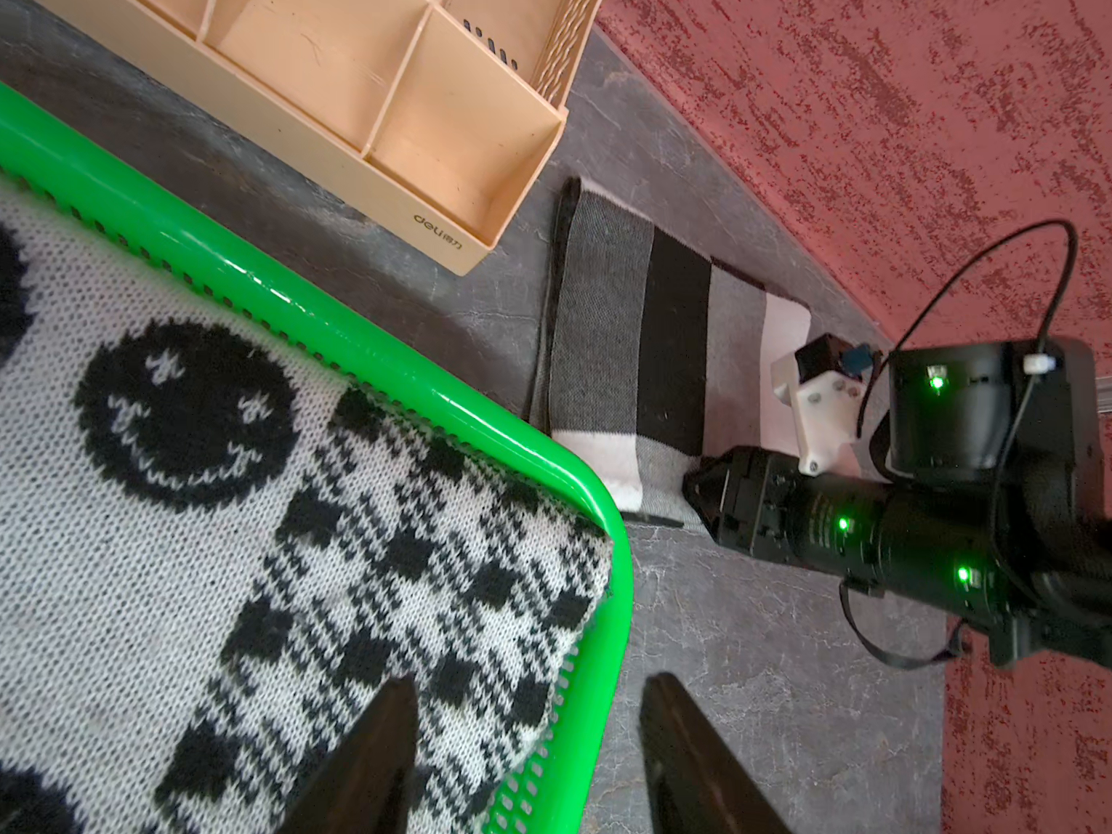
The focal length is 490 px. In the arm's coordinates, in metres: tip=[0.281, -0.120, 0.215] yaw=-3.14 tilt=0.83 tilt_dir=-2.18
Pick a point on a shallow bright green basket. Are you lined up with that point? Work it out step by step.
Shallow bright green basket: at (291, 291)
Going straight down, the gripper lands at: (368, 603)
Gap right in the picture ≈ -0.039 m
Gap up in the picture ≈ 0.112 m
Picture right, in the arm's axes = (cos(yaw), sin(yaw)) = (cos(-3.14), sin(-3.14)) = (-1.000, -0.002)
Picture up, in the arm's axes = (-sin(yaw), cos(yaw)) = (0.002, -1.000)
Move = gap right × picture right + gap up × picture up = -0.039 × (-1.000, -0.002) + 0.112 × (0.002, -1.000) = (0.039, -0.112) m
Goal = tip + move = (0.281, -0.120) + (0.039, -0.112) = (0.320, -0.232) m
Length of the move = √(0.039² + (-0.112)²) = 0.119 m
Lined up (within 0.02 m)? 0.119 ≥ 0.02, so no
